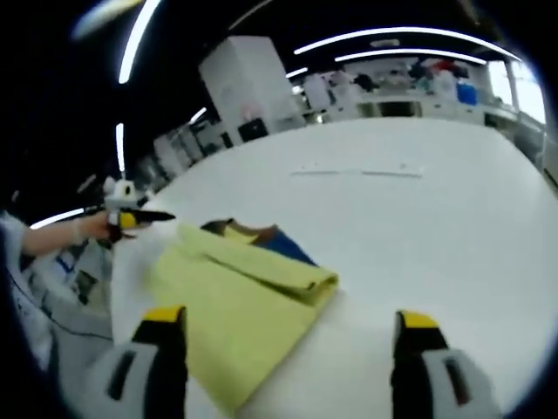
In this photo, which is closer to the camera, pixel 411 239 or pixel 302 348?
pixel 302 348

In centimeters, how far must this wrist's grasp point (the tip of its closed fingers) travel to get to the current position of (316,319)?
4.1

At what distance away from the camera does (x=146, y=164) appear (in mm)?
3994

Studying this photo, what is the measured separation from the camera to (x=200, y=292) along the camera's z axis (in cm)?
21.8

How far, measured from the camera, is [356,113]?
176.4 cm

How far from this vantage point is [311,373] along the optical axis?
111 millimetres

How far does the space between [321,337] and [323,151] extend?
48.7cm

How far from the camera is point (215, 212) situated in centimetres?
42.5

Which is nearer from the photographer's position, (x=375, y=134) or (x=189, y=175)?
(x=375, y=134)

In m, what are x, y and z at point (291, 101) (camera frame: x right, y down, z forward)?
(0.058, -1.694, 2.092)

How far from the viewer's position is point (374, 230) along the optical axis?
20.8 centimetres

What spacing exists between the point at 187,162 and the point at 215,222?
5756mm

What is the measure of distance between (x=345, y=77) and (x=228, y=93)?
8.011 feet

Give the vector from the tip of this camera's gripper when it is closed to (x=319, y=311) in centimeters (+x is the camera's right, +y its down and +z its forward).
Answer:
(1.8, 2.4, 2.6)

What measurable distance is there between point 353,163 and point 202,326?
404 mm

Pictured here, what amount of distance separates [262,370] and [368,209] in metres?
0.235

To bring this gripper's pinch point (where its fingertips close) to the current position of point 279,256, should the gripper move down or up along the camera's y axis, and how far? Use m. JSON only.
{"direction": "up", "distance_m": 0.021}

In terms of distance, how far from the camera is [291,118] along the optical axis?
2561 mm

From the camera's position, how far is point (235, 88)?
6.955 ft

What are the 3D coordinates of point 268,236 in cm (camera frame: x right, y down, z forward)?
(-2.8, 1.6, 26.5)

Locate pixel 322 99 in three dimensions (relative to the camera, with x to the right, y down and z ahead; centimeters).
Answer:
(43.9, -158.6, 188.9)

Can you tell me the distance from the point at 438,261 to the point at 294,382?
178mm

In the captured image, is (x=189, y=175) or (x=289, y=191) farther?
(x=189, y=175)

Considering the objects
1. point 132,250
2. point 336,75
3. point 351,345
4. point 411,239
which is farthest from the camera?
point 336,75

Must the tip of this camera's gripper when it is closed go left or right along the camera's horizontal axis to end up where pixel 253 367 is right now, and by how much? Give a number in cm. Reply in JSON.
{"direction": "left", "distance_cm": 4.2}

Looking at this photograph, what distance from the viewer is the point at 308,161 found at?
471 millimetres

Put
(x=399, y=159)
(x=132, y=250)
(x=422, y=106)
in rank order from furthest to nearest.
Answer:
(x=422, y=106)
(x=132, y=250)
(x=399, y=159)
